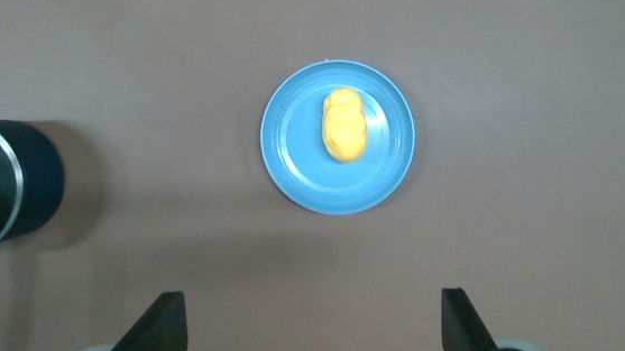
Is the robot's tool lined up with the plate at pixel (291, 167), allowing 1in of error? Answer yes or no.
no
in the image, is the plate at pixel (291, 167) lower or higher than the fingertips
higher
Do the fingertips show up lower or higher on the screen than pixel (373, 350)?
higher
